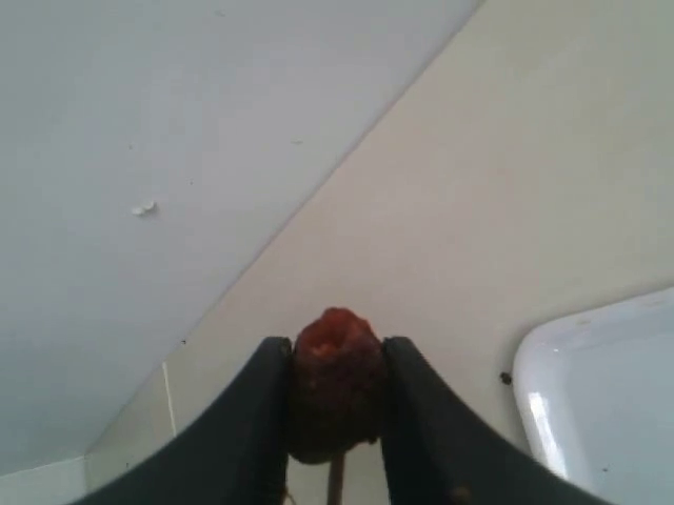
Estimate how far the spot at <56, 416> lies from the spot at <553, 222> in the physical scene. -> 105.7 cm
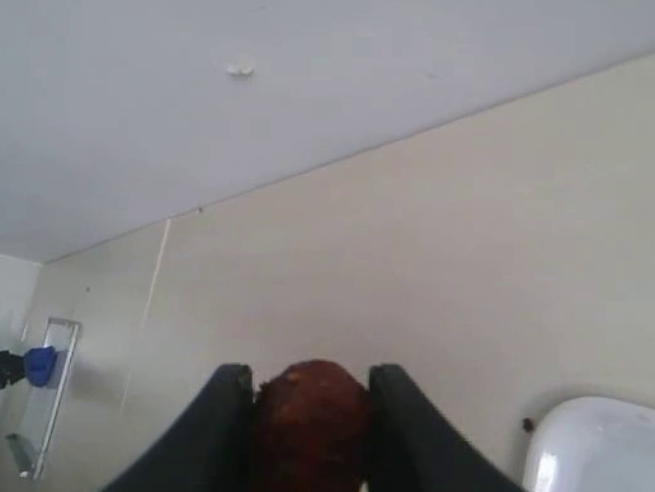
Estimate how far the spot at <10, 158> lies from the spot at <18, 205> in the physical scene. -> 33.7 cm
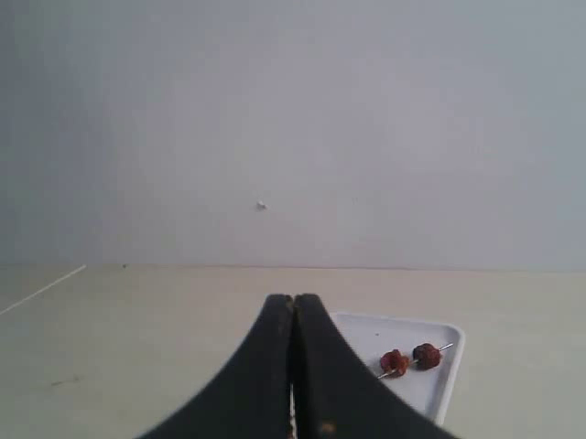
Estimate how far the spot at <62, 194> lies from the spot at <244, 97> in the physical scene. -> 55.2 cm
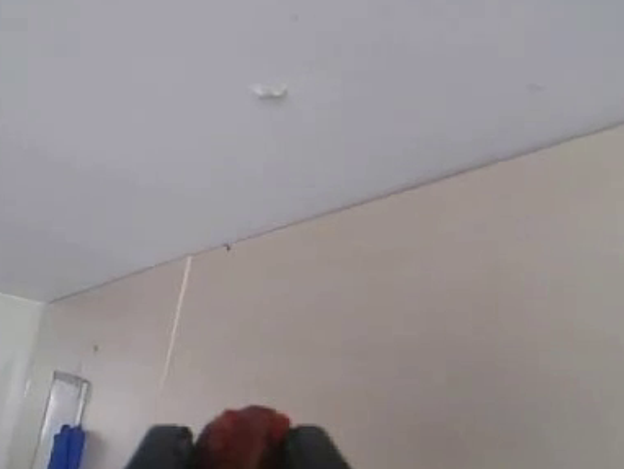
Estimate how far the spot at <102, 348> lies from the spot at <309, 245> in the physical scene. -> 70.2 cm
